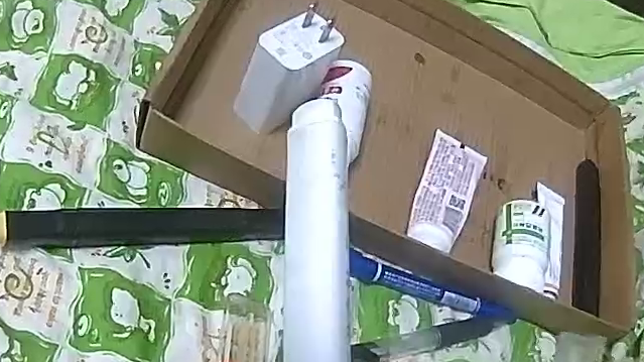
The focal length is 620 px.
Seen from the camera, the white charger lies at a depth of 29.8 cm.
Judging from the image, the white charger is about 7.2 cm long.
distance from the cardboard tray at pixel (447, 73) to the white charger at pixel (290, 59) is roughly 17.5 cm
